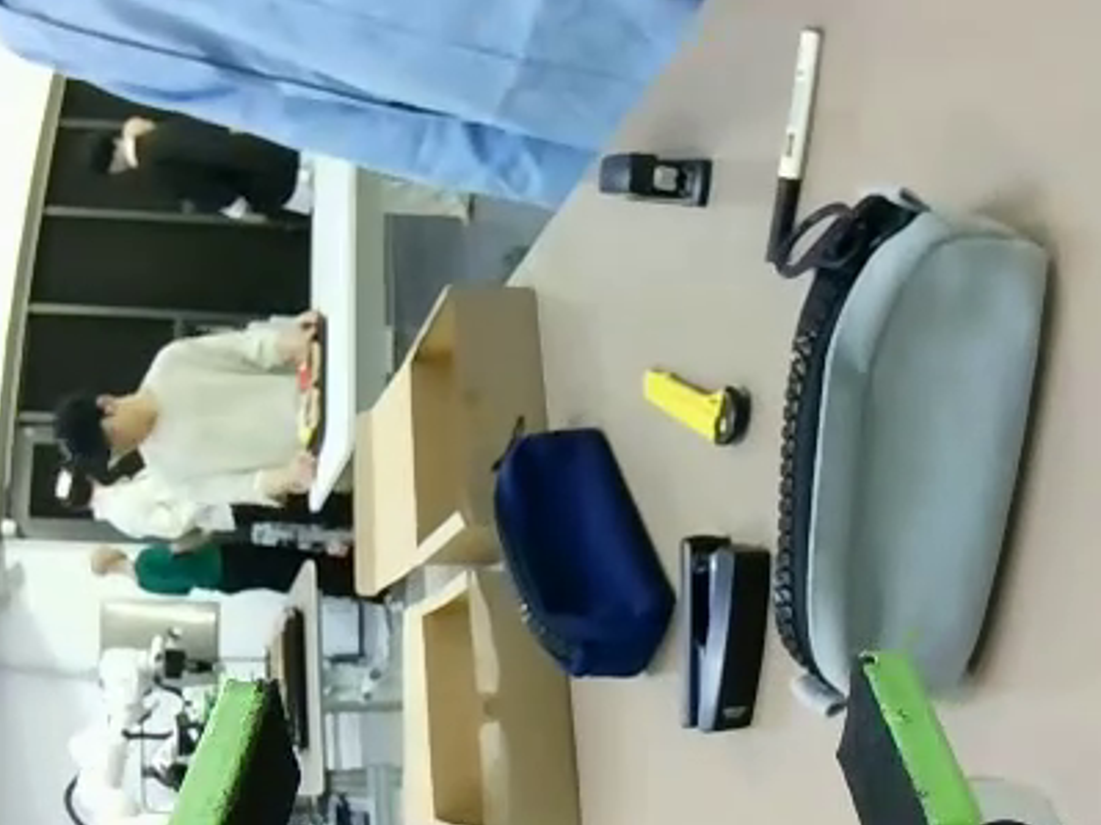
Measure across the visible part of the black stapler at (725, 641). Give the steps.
Real size ≈ 11.5 cm
Edge pixels: (725, 539), (725, 729)
Apparent size = 729 − 539 = 190 px
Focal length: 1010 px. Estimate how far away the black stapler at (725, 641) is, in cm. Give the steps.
Depth = focal length × real size / apparent size = 1010 × 11.5 / 190 = 61.1 cm
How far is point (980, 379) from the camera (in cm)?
36.6
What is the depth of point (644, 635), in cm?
68.0
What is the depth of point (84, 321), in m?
5.936
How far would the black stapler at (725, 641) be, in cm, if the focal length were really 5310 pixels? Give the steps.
Depth = focal length × real size / apparent size = 5310 × 11.5 / 190 = 321.4 cm
